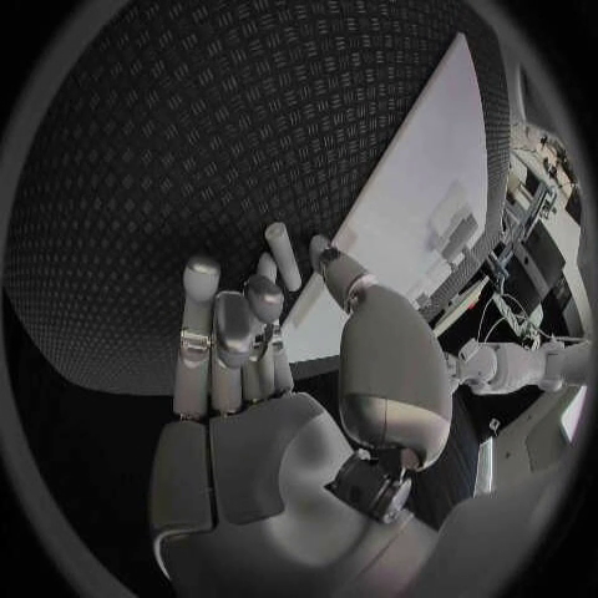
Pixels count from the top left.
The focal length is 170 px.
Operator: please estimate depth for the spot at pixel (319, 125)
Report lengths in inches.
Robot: Approx. 3.0 in
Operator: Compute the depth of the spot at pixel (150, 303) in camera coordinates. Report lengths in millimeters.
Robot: Approx. 114 mm
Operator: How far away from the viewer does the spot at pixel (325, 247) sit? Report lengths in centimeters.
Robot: Approx. 11.0 cm
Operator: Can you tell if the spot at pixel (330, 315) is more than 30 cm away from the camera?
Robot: Nope
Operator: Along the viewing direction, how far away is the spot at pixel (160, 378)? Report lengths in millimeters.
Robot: Approx. 198 mm
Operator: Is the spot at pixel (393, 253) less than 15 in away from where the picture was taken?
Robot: Yep
